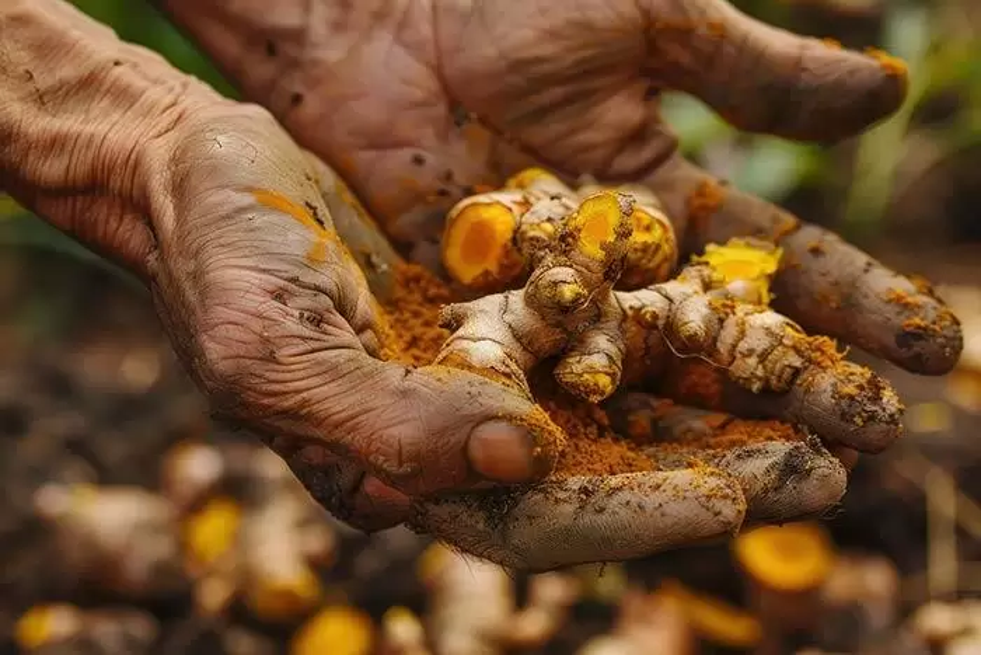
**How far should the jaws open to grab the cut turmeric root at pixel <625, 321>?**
Approximately 4.8 cm

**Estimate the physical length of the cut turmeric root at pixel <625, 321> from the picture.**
Approximately 11.0 cm

